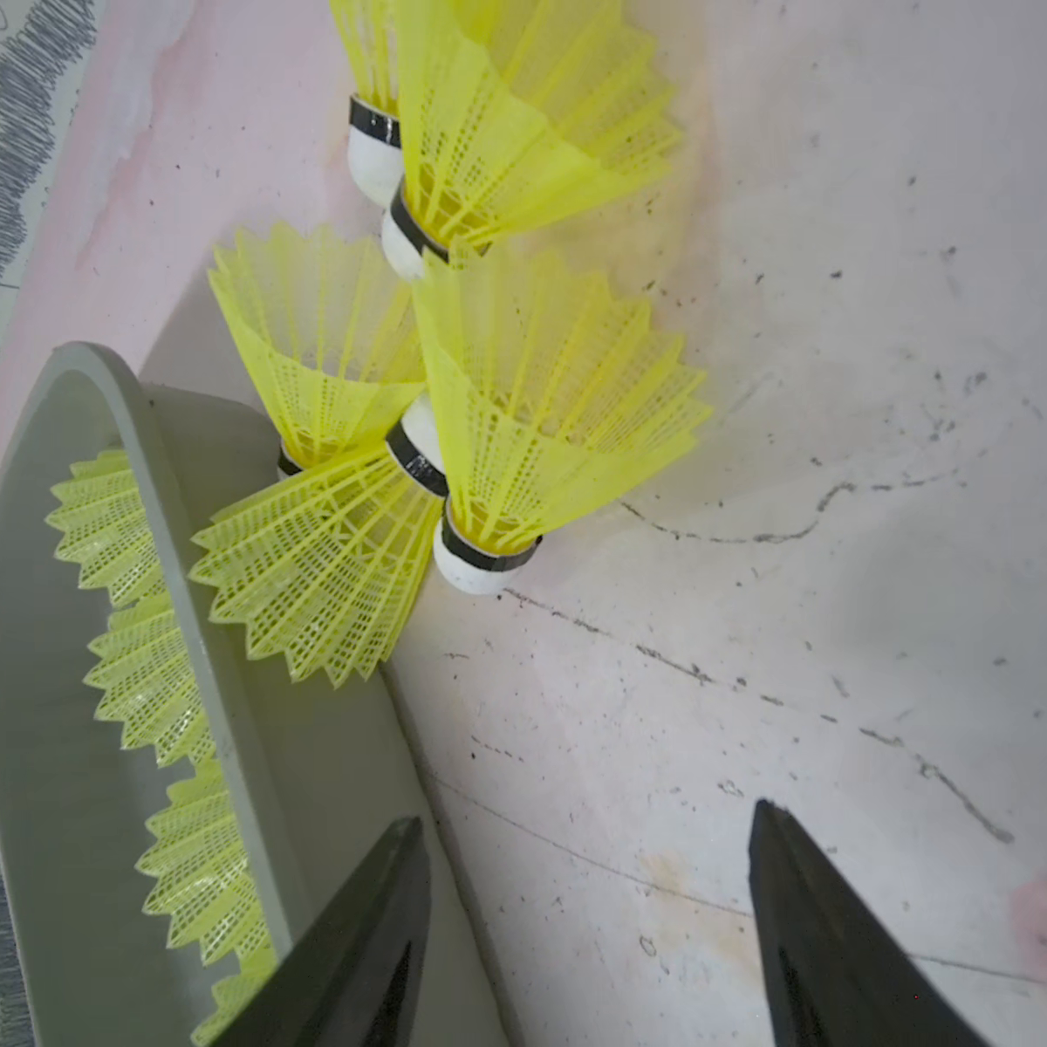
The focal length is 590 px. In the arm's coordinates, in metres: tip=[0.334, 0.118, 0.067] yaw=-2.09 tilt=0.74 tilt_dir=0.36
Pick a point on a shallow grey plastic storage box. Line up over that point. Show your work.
Shallow grey plastic storage box: pixel (322, 776)
Where the gripper would land: (715, 739)
Error right in the image ~ -0.096 m
Error up in the image ~ -0.018 m
Image right, in the arm's axes = (cos(yaw), sin(yaw)) = (cos(-2.09), sin(-2.09)) = (-0.496, -0.868)
Image up, in the arm's axes = (-sin(yaw), cos(yaw)) = (0.868, -0.496)
Move = error right * image right + error up * image up = -0.096 * (-0.496, -0.868) + (-0.018) * (0.868, -0.496) = (0.032, 0.092) m
Target = tip + move = (0.334, 0.118) + (0.032, 0.092) = (0.366, 0.210) m
Distance to move = sqrt(0.032**2 + 0.092**2) = 0.097 m
Lined up already (within 0.02 m)? 0.097 >= 0.02, so no
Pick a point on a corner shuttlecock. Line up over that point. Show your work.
Corner shuttlecock: pixel (100, 521)
Where the gripper would land: (715, 739)
Error right in the image ~ -0.215 m
Error up in the image ~ 0.043 m
Image right, in the arm's axes = (cos(yaw), sin(yaw)) = (cos(-2.09), sin(-2.09)) = (-0.496, -0.868)
Image up, in the arm's axes = (-sin(yaw), cos(yaw)) = (0.868, -0.496)
Move = error right * image right + error up * image up = -0.215 * (-0.496, -0.868) + 0.043 * (0.868, -0.496) = (0.144, 0.165) m
Target = tip + move = (0.334, 0.118) + (0.144, 0.165) = (0.478, 0.283) m
Distance to move = sqrt(0.144**2 + 0.165**2) = 0.219 m
Lined up already (within 0.02 m)? 0.219 >= 0.02, so no
